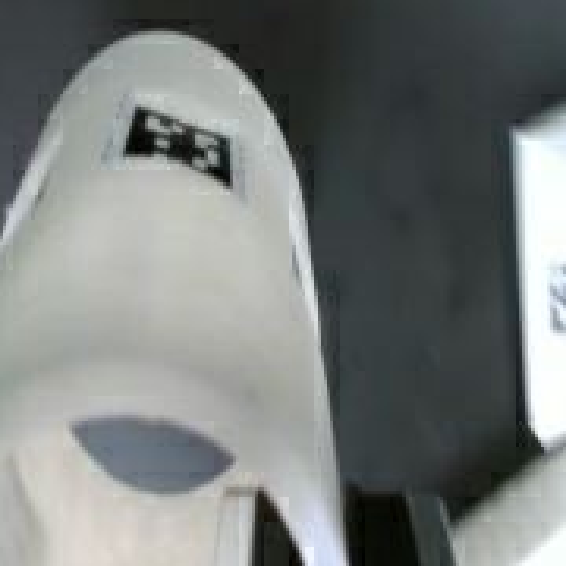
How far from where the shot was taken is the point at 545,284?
21.6 cm

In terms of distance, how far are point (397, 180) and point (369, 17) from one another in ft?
0.13

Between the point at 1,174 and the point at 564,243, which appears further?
the point at 564,243

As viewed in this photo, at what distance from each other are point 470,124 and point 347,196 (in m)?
0.06

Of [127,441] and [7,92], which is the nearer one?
[7,92]

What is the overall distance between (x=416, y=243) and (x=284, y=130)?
0.213 ft

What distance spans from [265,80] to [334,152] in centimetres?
3.3

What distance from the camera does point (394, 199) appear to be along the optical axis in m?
0.21

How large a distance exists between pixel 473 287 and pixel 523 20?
0.219 feet

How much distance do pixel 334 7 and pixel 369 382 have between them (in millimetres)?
94

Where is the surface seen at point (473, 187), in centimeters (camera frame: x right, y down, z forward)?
(8.2, -2.3, 21.3)

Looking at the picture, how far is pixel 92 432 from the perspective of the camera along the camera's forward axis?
214 millimetres

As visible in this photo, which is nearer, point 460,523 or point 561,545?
point 561,545

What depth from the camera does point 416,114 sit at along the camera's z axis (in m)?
0.20

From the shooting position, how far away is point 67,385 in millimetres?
82

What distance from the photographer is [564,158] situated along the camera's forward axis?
20.7 centimetres

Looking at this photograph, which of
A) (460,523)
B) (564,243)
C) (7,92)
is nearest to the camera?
(7,92)

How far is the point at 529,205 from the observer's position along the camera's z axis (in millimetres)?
211

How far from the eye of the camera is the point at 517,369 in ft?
0.76

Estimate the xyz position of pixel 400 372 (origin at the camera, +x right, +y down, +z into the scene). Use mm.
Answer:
(54, 23, 226)

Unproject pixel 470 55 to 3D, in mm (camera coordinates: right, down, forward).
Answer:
(77, -53, 203)

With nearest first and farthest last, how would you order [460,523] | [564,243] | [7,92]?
[7,92] → [564,243] → [460,523]

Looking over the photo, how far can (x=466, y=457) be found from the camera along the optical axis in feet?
0.78
